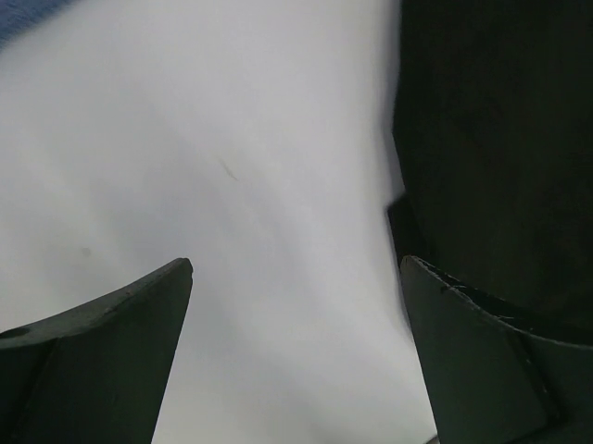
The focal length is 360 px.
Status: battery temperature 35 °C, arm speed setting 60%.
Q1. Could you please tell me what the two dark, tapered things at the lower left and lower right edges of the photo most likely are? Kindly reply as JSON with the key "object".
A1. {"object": "gripper fingers"}

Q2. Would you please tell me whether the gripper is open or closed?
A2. The gripper is open.

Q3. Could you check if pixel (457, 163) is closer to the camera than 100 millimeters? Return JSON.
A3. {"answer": false}

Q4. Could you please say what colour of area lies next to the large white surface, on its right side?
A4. A black area

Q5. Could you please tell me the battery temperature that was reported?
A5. 35 °C

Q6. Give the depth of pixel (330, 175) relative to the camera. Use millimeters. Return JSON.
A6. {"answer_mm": 329}

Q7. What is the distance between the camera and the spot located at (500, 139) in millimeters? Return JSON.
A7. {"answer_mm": 327}

